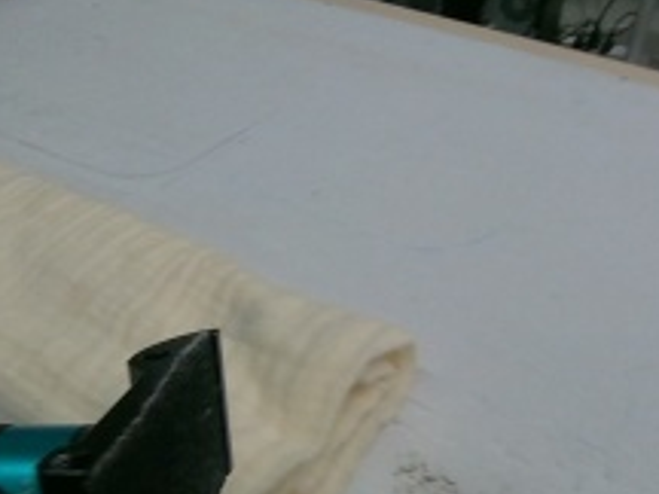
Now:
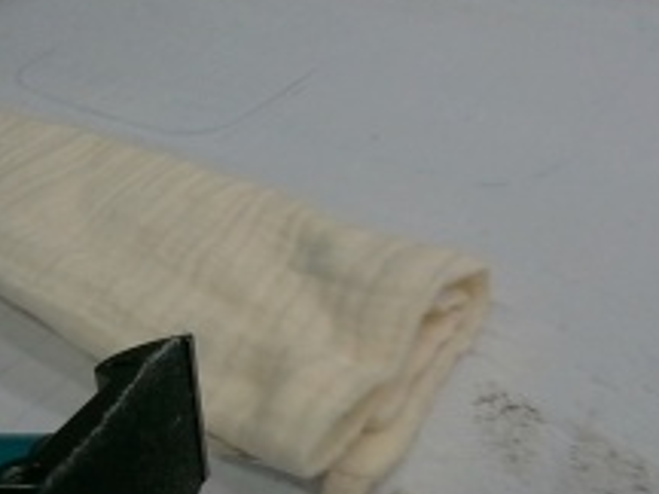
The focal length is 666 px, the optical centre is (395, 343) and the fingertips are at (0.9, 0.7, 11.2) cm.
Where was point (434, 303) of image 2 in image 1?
[360, 376]
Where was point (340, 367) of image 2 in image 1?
[265, 442]
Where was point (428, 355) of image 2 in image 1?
[352, 425]
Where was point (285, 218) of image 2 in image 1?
[219, 280]
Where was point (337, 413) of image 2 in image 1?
[260, 490]
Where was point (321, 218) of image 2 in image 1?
[255, 282]
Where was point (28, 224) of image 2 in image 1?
out of view
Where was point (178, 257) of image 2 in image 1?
[110, 317]
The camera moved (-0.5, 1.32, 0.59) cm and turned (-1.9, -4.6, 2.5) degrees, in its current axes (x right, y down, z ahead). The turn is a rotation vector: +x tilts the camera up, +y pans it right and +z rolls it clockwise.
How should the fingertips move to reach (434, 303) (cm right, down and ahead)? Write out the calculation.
Match in image 1: (360, 376)
Lens distortion: small
Corrected for the turn = (360, 376) rotated by (1.9, 4.6, -2.5) degrees = (414, 354)
Disparity in y = 354 − 303 = 51 px
Pixels from centre = 354 − 343 = 11 px
Depth = (focal length × move down − pixels from centre × move ahead) ÷ disparity = (666 × 1.32 − 11 × 0.59) ÷ 51 = (879.12 − 6.49) ÷ 51 = 872.63 ÷ 51 = 17.1 cm
Right of the camera = (x − centre x) × depth ÷ focal length = (434 − 395) × 17.1 ÷ 666 = 1.0 cm
Down from the camera = (y − centre y) × depth ÷ focal length = (303 − 343) × 17.1 ÷ 666 = -1.0 cm
Offset = (right, down, depth) − fingertips = (1.0, -1.0, 17.1) − (0.9, 0.7, 11.2) = (0.1, -1.7, 5.9) cm
Is that point where the fingertips would close? no
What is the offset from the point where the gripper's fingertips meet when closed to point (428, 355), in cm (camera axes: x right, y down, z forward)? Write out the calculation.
Match in image 1: (352, 425)
Lens distortion: small
Corrected for the turn = (352, 425) rotated by (1.9, 4.6, -2.5) degrees = (409, 403)
Disparity in y = 403 − 355 = 48 px
Pixels from centre = 403 − 343 = 60 px
Depth = (focal length × move down − pixels from centre × move ahead) ÷ disparity = (666 × 1.32 − 60 × 0.59) ÷ 48 = (879.12 − 35.4) ÷ 48 = 843.72 ÷ 48 = 17.6 cm
Right of the camera = (x − centre x) × depth ÷ focal length = (428 − 395) × 17.6 ÷ 666 = 0.9 cm
Down from the camera = (y − centre y) × depth ÷ focal length = (355 − 343) × 17.6 ÷ 666 = 0.3 cm
Offset = (right, down, depth) − fingertips = (0.9, 0.3, 17.6) − (0.9, 0.7, 11.2) = (0.0, -0.4, 6.4) cm
Is that point where the fingertips would close? no
